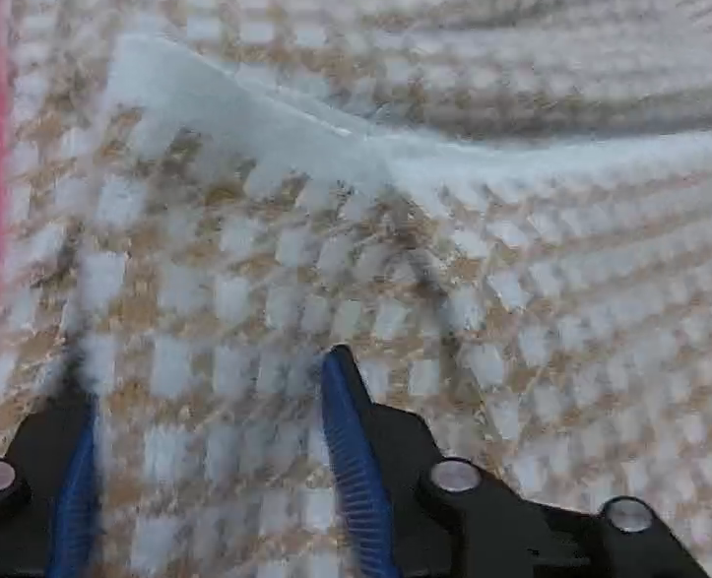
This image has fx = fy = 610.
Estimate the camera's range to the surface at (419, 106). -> 151 mm
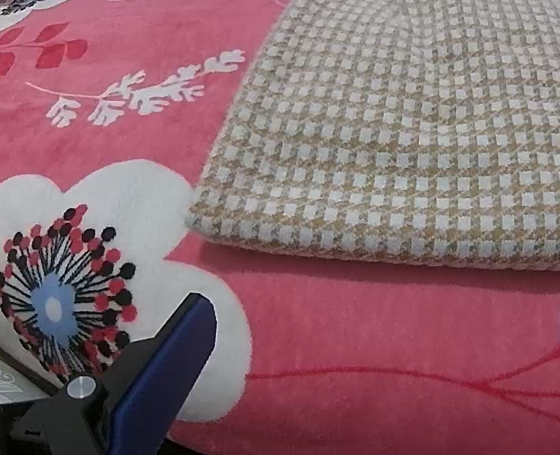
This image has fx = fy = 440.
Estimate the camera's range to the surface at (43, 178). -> 310 mm
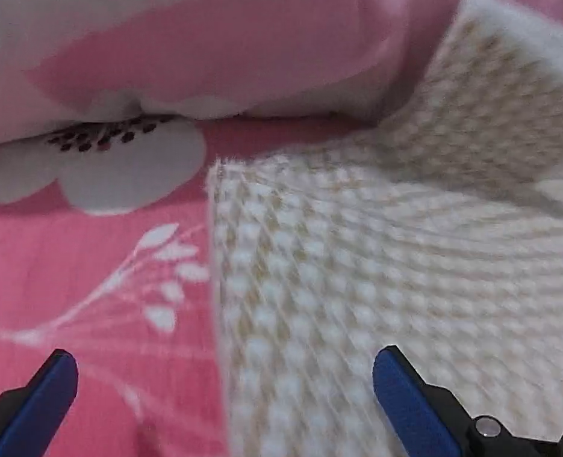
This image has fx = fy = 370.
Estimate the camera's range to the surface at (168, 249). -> 193 mm
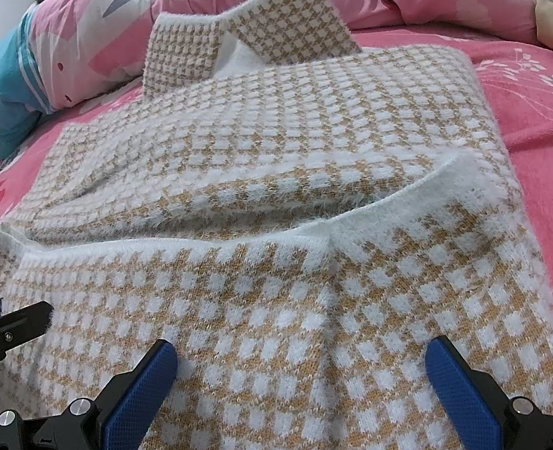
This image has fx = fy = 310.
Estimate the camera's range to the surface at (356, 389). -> 95 mm
